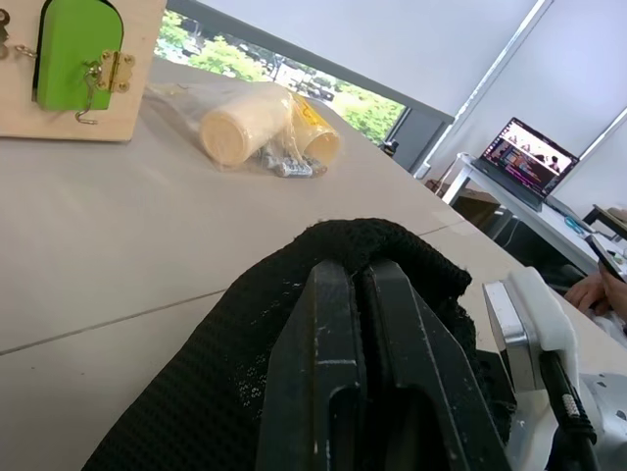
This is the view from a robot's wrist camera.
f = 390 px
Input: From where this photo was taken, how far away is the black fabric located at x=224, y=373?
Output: 0.099 m.
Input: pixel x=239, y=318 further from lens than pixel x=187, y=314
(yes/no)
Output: No.
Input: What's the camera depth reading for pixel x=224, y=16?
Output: 0.614 m.
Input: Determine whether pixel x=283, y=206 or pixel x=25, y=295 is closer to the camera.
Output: Pixel x=25, y=295.
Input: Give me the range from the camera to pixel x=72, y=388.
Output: 0.152 m.
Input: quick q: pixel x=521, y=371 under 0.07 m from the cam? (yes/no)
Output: No.
